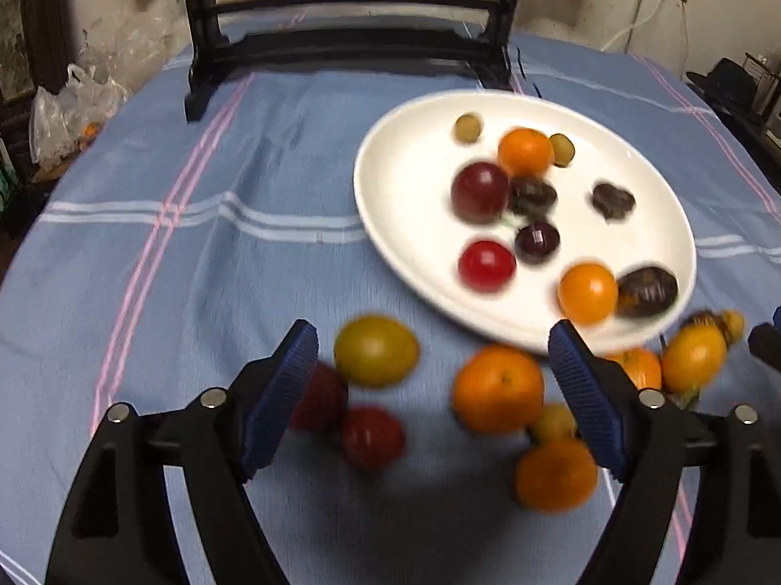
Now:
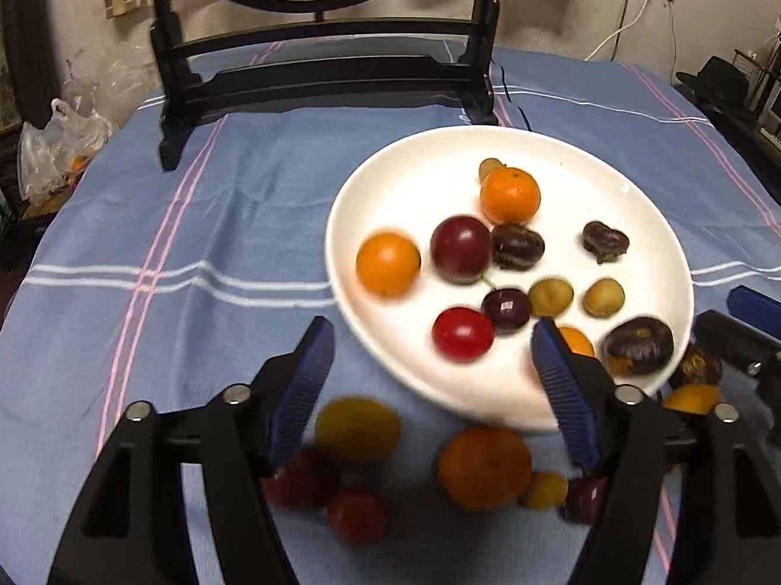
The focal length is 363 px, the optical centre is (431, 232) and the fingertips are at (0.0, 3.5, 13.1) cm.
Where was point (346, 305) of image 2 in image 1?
[372, 231]
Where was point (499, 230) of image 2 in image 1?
[516, 181]
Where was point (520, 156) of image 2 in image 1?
[536, 121]
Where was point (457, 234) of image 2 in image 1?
[478, 177]
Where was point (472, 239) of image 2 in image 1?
[491, 183]
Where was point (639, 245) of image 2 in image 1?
[645, 206]
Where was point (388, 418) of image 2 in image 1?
[410, 334]
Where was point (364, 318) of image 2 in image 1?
[389, 243]
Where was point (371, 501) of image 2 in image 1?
[387, 421]
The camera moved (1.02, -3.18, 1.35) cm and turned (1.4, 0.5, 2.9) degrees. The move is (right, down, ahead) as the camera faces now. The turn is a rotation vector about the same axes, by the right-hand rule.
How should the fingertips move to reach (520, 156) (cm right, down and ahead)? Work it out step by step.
Same point in image 1: (536, 121)
Lens distortion: too large to triangulate
Depth by eye ≈ 31.0 cm
Right of the camera ≈ 7.9 cm
Down from the camera ≈ -6.7 cm
From the fingertips = (right, down, depth) − fingertips = (7.9, -6.7, 31.0) − (0.0, 3.5, 13.1) = (7.9, -10.2, 17.9) cm
Between the fingers? no
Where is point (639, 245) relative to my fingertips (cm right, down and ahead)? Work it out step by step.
Same point in image 1: (645, 206)
Lens distortion: too large to triangulate
Depth by eye ≈ 25.5 cm
Right of the camera ≈ 16.5 cm
Down from the camera ≈ 1.0 cm
From the fingertips = (right, down, depth) − fingertips = (16.5, 1.0, 25.5) − (0.0, 3.5, 13.1) = (16.5, -2.5, 12.4) cm
Between the fingers? no
